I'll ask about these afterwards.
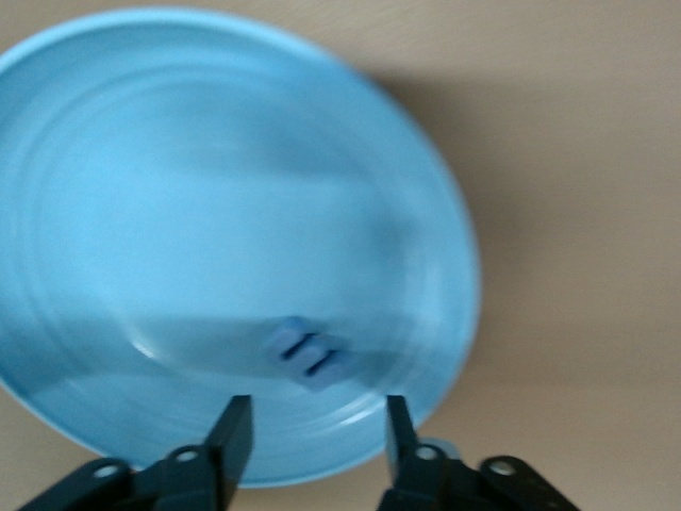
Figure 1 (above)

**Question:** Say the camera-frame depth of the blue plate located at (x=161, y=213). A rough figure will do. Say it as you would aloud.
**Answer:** Sixteen centimetres

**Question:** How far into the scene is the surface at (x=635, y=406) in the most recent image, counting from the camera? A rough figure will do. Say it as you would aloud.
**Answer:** Twenty-one centimetres

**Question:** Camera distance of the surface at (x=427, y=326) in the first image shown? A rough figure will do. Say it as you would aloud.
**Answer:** Seventeen centimetres

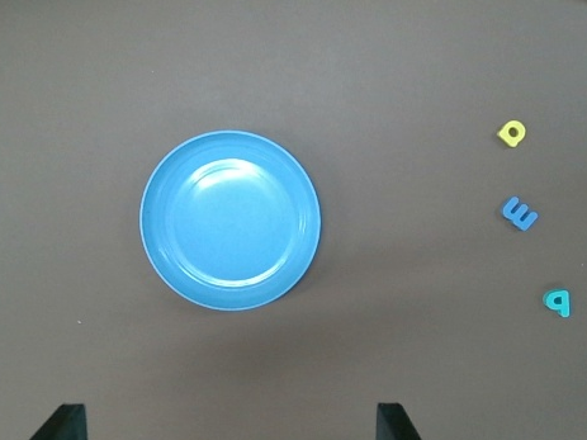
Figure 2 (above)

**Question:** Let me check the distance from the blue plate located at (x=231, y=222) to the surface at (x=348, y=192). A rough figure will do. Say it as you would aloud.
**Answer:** Fourteen centimetres

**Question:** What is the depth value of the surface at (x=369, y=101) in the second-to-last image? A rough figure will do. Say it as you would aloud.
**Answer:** Thirteen centimetres

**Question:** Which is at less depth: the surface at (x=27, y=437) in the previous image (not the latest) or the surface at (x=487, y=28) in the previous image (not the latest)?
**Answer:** The surface at (x=487, y=28) in the previous image (not the latest)

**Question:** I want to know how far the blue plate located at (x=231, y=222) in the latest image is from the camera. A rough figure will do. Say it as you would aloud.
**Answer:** Fifty-five centimetres

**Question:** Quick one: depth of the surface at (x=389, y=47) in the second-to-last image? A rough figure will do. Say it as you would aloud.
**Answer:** Fourteen centimetres

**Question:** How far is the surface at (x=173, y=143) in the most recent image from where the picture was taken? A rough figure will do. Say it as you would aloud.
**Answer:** Fifty-five centimetres

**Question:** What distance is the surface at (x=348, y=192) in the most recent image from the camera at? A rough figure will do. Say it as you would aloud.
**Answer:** Fifty-six centimetres

